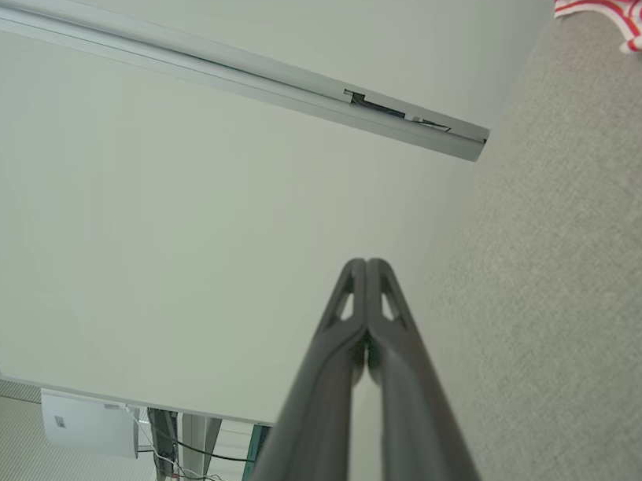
> Can you measure the spot at (87, 51) to the point seen at (86, 424)? A rough figure will do.
Just about 129 centimeters.
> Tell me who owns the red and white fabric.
Can't tell from the photo.
> Determine whether the point seen at (86, 424) is located at a distance greater than 200 centimeters from the camera.
No
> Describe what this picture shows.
A tilted view past a grey two-fingered gripper shows a speckled grey surface with a bit of red and white fabric at its edge, next to large pale panels, with some cables and a white object in the background.
> farther from camera: the spot at (115, 353) or the spot at (400, 103)?
The spot at (115, 353), by depth.
